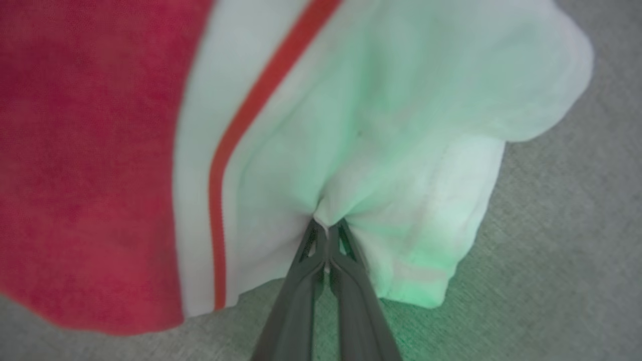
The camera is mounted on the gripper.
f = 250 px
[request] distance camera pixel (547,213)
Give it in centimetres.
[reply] Roughly 10 cm.
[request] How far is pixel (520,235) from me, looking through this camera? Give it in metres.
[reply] Roughly 0.10 m from the viewpoint.
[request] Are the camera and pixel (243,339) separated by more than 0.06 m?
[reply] yes
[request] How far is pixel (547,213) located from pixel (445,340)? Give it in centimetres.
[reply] My estimate is 7 cm.
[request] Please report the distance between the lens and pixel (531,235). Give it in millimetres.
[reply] Close to 103 mm.
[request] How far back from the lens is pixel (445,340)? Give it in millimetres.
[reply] Roughly 104 mm from the viewpoint.
